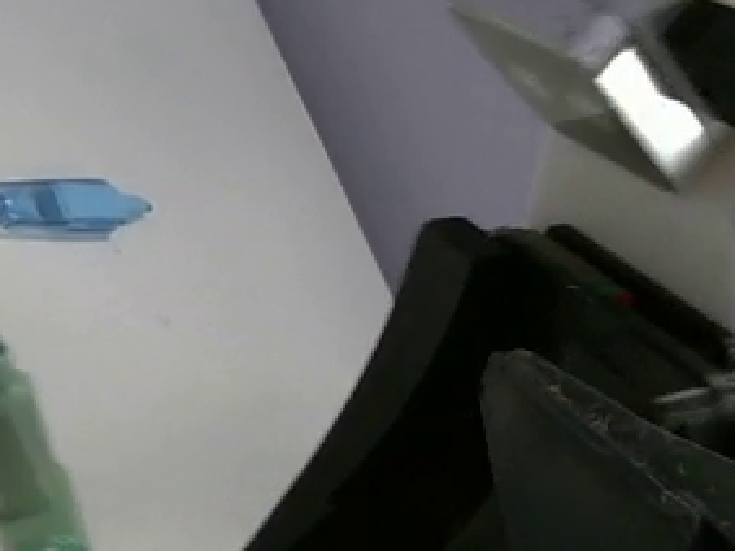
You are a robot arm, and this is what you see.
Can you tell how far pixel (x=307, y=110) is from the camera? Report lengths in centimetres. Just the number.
85.9
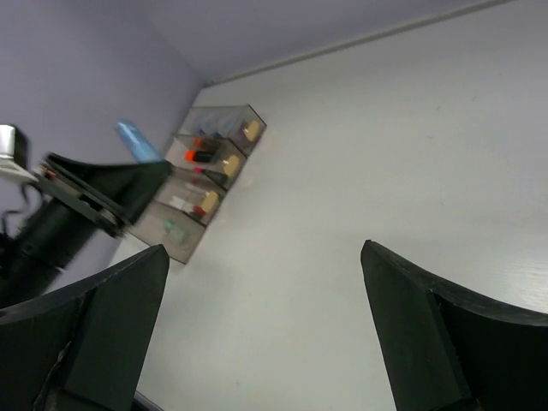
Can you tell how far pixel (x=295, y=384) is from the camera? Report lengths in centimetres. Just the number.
39.2
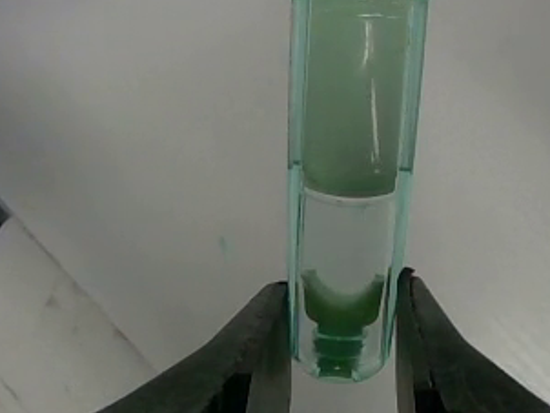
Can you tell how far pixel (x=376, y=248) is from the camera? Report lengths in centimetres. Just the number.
14.2
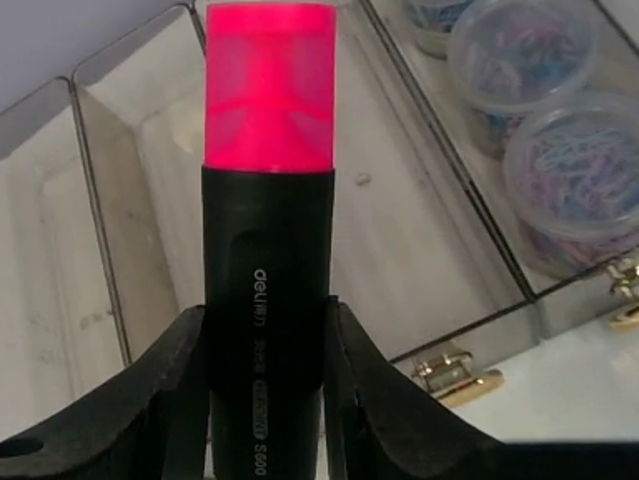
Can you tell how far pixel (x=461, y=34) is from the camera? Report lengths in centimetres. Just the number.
28.7
